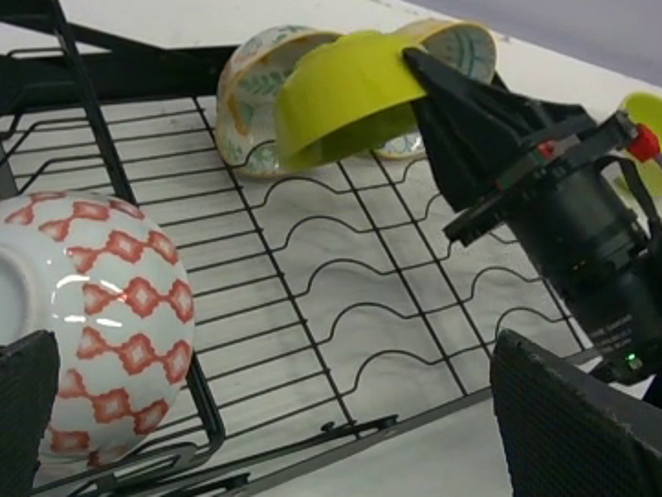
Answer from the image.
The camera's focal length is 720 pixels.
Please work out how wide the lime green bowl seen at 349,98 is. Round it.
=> Roughly 8 cm
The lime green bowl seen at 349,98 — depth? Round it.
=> Roughly 37 cm
